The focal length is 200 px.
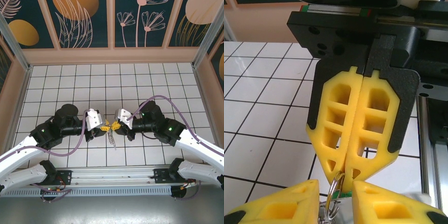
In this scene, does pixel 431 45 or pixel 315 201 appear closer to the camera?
pixel 315 201

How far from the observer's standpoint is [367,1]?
4.27 inches

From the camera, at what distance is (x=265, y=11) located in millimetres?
718

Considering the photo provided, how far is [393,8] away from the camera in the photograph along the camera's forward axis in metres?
0.105

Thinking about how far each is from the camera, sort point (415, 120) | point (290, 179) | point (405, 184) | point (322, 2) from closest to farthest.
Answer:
point (322, 2) → point (405, 184) → point (290, 179) → point (415, 120)

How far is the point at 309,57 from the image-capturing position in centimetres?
63.5

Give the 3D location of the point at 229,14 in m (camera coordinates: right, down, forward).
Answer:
(-0.402, -0.369, 0.754)

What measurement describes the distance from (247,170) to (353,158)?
356mm

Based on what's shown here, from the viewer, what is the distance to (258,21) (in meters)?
0.750

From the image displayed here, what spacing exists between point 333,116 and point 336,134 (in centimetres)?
1.1

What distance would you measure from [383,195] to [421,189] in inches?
12.36

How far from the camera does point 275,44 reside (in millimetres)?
715

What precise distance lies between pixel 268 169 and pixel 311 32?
13.35 inches

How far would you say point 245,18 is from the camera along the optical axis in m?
0.752

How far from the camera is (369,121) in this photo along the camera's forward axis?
105 millimetres

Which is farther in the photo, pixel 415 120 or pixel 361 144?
pixel 415 120

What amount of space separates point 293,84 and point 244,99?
136 millimetres

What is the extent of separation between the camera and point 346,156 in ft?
0.344

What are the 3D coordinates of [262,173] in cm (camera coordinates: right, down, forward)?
(-14.3, 11.9, 38.7)

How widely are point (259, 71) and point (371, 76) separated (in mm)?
580

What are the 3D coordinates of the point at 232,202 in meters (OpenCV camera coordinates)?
(-0.186, 0.163, 0.353)

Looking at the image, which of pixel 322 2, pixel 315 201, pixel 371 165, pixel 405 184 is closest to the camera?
pixel 315 201
